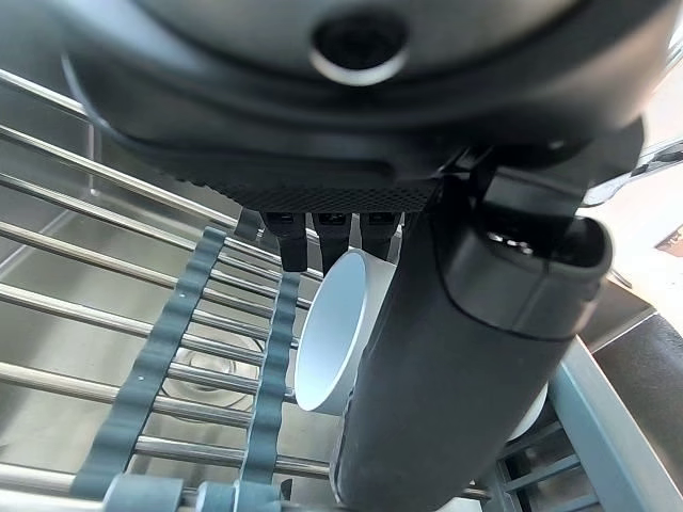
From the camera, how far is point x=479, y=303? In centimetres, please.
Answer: It's roughly 5.5 centimetres from the lens.
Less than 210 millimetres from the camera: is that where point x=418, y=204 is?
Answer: Yes
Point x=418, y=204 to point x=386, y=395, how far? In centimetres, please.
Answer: They're about 5.0 centimetres apart.
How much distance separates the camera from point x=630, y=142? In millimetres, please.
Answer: I'd estimate 54 millimetres.
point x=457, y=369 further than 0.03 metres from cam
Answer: Yes
